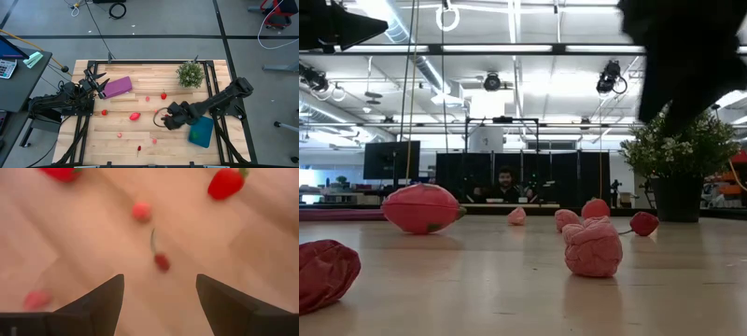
<question>At what distance from the camera does the thin stem at column 152, row 242 appear, in cm? Number only.</question>
<answer>21.9</answer>
<question>Please report the distance between the lens and point column 49, row 289. Measure in cm. Number only.</question>
<answer>22.0</answer>
<question>Camera distance of the red strawberry at column 226, row 183, in cm? Number only.</question>
<answer>19.5</answer>
<question>Tell me how far into the scene point column 155, row 206 sits, measured from the camera. Measure in cm. Number only.</question>
<answer>22.6</answer>
<question>Point column 93, row 228 — depth, in cm? Number only.</question>
<answer>22.8</answer>
<question>Give me the depth of point column 177, row 190. Measure in cm. Number only.</question>
<answer>22.8</answer>
<question>Tell me the distance between the red strawberry at column 226, row 183 and the thin stem at column 152, row 242. Measure in cm. Number only.</question>
<answer>12.3</answer>
<question>Let me know the depth of point column 136, row 291. Measure in cm. Number only.</question>
<answer>21.1</answer>
